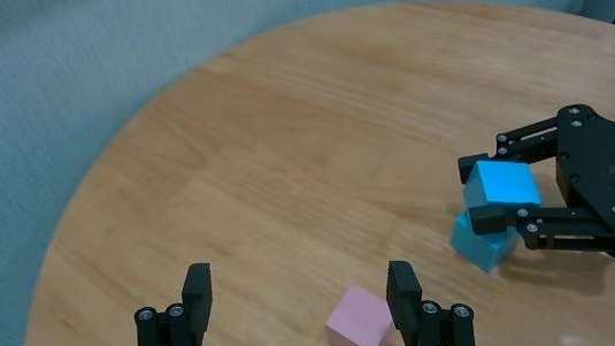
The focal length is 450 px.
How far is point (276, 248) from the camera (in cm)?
32.6
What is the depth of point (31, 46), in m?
0.38
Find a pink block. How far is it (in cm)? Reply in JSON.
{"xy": [359, 325], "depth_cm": 25.0}
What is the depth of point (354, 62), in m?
0.46
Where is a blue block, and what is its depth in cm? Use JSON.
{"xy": [497, 182], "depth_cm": 25.7}
